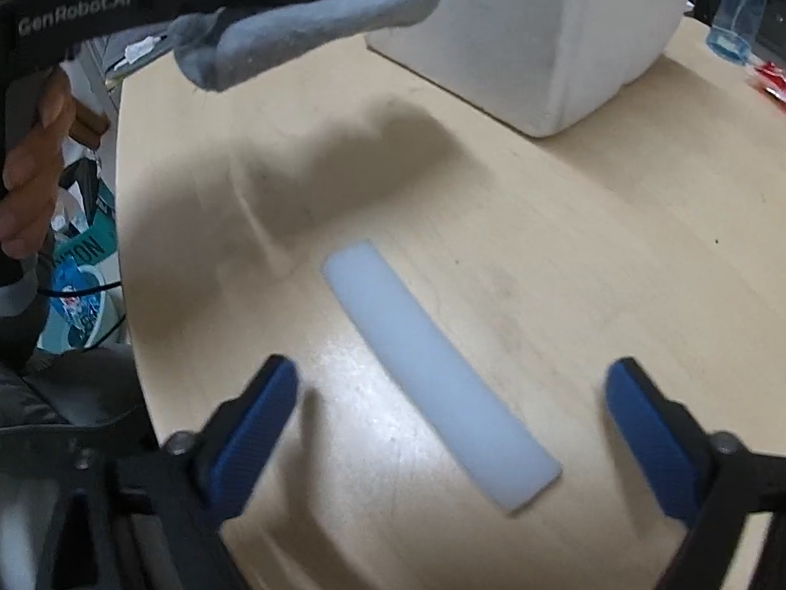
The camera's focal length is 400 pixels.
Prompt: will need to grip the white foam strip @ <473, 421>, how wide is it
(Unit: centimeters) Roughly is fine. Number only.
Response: 2

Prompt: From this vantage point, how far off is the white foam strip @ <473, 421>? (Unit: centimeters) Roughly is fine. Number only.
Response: 12

